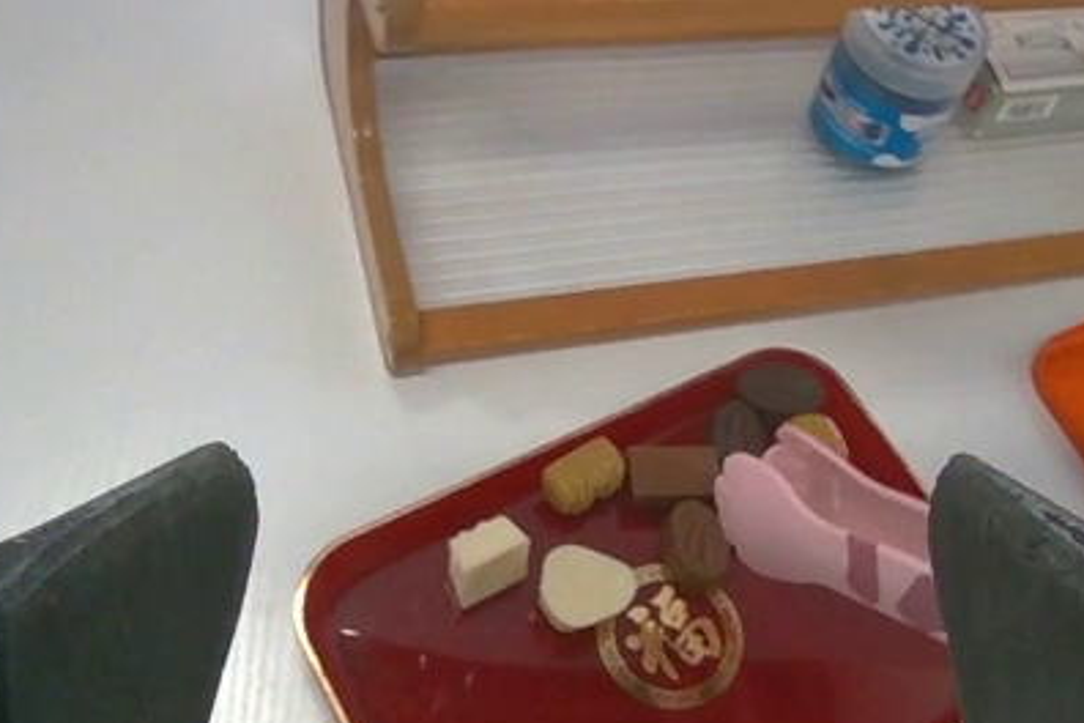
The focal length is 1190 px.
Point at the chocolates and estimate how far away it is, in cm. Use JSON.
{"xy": [584, 584], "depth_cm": 42.6}
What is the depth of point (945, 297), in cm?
56.2
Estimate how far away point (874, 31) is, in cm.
52.9
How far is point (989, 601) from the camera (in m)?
0.124
